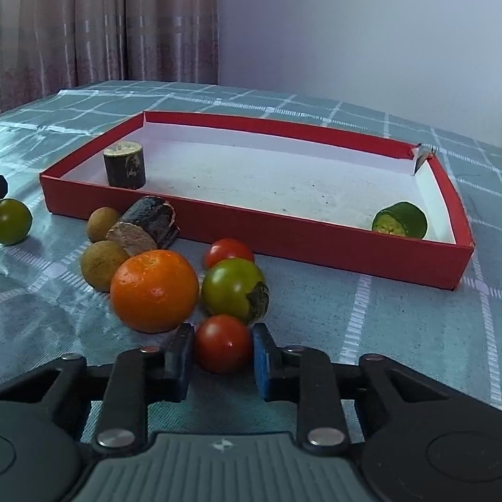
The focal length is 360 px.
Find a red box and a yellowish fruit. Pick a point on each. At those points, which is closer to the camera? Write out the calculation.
Red box: pixel (237, 160), depth ≈ 34.7 cm
Yellowish fruit: pixel (102, 259), depth ≈ 18.9 cm
Depths: 18.9 < 34.7
Closer to the camera: yellowish fruit
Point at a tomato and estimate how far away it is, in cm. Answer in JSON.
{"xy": [224, 342], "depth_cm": 13.5}
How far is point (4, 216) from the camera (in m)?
0.220
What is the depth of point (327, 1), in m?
0.929
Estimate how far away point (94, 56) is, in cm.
89.9
